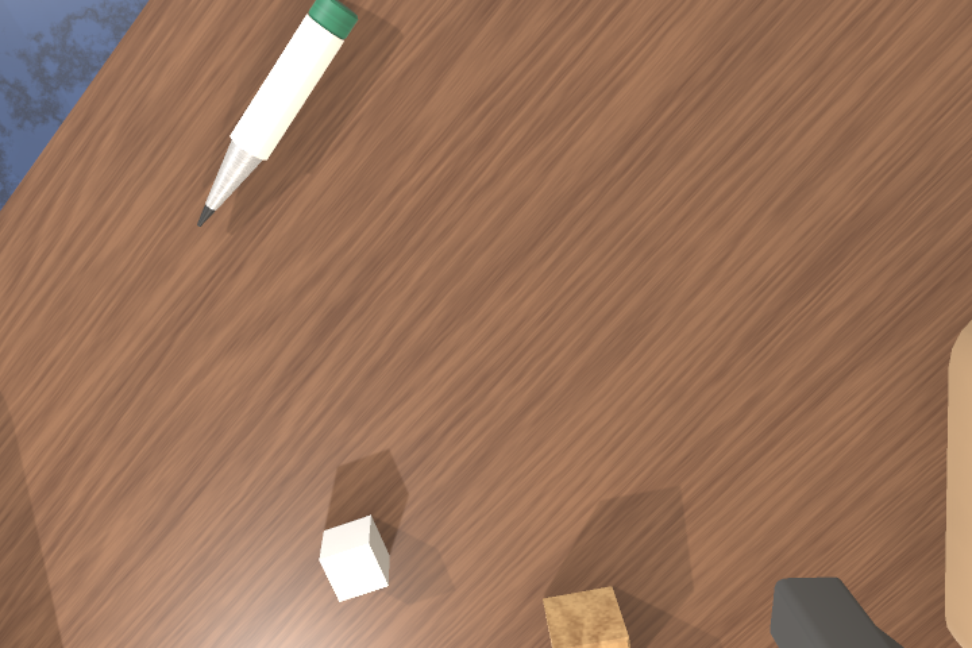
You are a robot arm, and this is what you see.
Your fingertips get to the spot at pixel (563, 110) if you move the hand 3 in to the right, 1 in up and 11 in forward.
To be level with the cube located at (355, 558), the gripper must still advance 11 in.
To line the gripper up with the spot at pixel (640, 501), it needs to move 4 in to the right.
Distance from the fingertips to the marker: 11 in.
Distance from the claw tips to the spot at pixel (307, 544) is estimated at 13 in.
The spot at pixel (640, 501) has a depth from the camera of 17 in.
